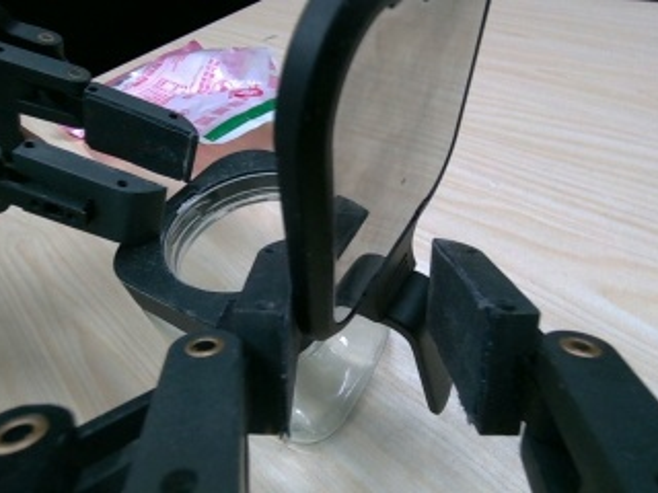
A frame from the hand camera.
depth from camera for the spot at pixel (630, 111)
That's 29.6 centimetres.

Depth to the spot at pixel (457, 192), please.
26.4 centimetres, roughly.

Need to know the nearer one: the spot at pixel (607, 216) or the spot at pixel (478, 381).
Closer: the spot at pixel (478, 381)

Please tell me the depth of the spot at pixel (134, 407) as seen from the camera.
It's about 6.6 centimetres away.

For the log: distance between the spot at pixel (630, 111) and the spot at pixel (457, 192)?
Estimated: 14.2 centimetres.

Estimate depth: the spot at pixel (132, 229).
The camera is 13.4 centimetres from the spot at pixel (132, 229).

Give me the depth of the spot at pixel (212, 60).
34.8 centimetres from the camera.

Could you tell me how far apart the spot at pixel (607, 216) and the spot at pixel (478, 381) really are?
I get 20.3 centimetres.

